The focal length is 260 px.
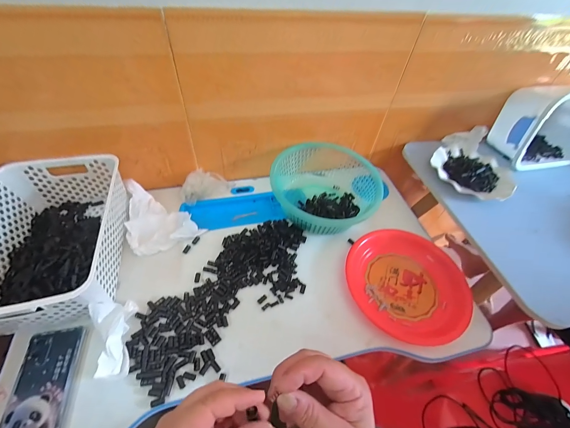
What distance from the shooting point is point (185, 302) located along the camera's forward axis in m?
0.47

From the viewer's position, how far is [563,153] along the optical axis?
2.715ft

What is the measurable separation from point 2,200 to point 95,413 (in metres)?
0.42

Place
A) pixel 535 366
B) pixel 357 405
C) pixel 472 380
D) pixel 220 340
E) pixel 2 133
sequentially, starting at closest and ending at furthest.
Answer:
pixel 357 405
pixel 220 340
pixel 2 133
pixel 472 380
pixel 535 366

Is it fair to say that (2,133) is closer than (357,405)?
No

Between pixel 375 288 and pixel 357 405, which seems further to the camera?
pixel 375 288

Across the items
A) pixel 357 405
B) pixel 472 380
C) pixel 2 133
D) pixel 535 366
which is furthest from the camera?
pixel 535 366

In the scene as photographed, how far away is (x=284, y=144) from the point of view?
2.082 feet

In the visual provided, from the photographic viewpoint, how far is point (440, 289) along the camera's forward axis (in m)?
0.53

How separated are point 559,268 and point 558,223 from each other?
125 millimetres

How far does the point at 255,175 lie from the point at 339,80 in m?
0.29

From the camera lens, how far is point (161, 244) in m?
0.54

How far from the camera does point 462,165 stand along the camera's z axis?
66.7 cm

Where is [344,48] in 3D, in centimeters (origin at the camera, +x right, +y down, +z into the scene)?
(11.3, -31.7, 50.7)

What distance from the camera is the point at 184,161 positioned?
609 millimetres

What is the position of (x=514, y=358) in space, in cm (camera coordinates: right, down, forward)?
(67.5, 42.5, 78.0)

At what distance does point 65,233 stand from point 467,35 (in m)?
0.92

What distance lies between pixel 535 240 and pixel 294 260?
27.81 inches

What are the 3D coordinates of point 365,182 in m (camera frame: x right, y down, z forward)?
(0.193, -0.076, 0.634)

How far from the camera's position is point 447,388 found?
2.225ft

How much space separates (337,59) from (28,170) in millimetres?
645

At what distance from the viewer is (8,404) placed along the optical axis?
1.187 feet
